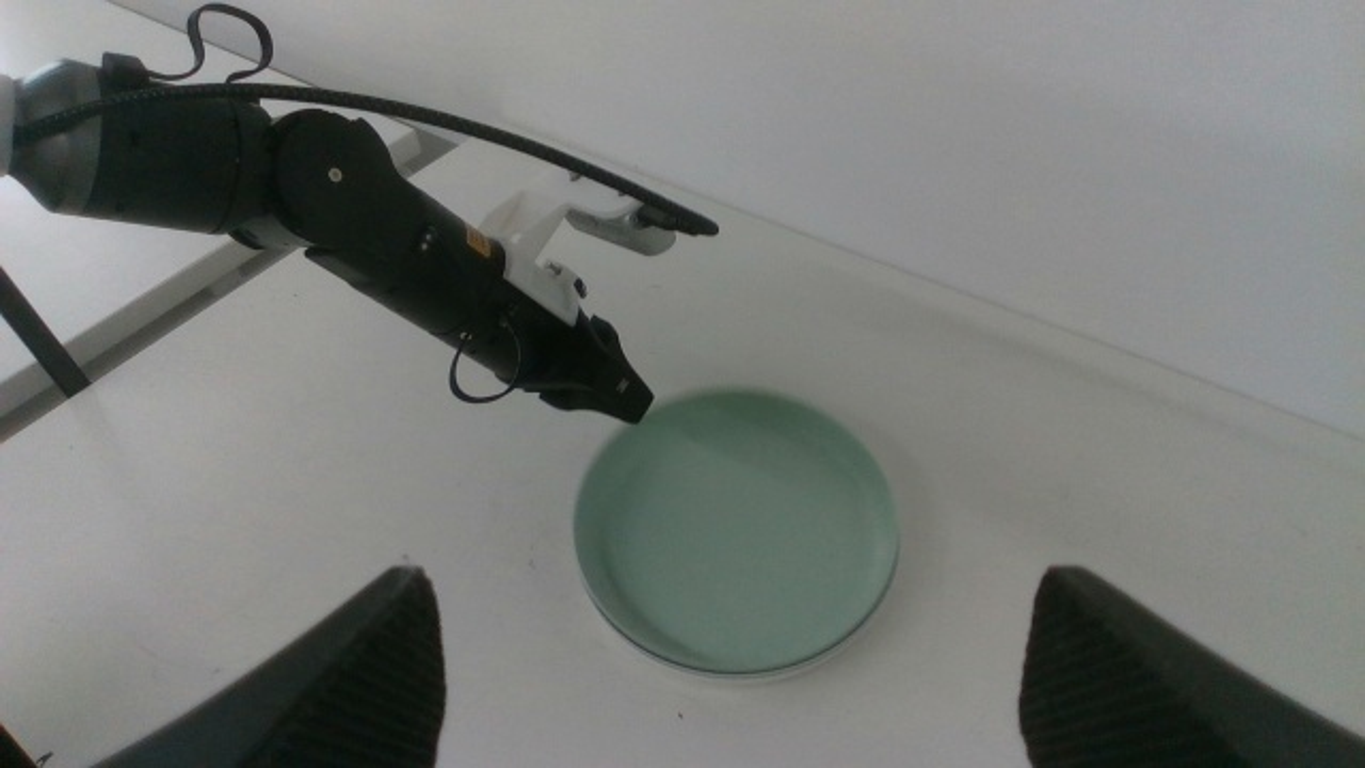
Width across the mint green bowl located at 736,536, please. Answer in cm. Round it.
19 cm
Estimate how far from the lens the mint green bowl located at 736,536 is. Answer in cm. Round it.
57 cm
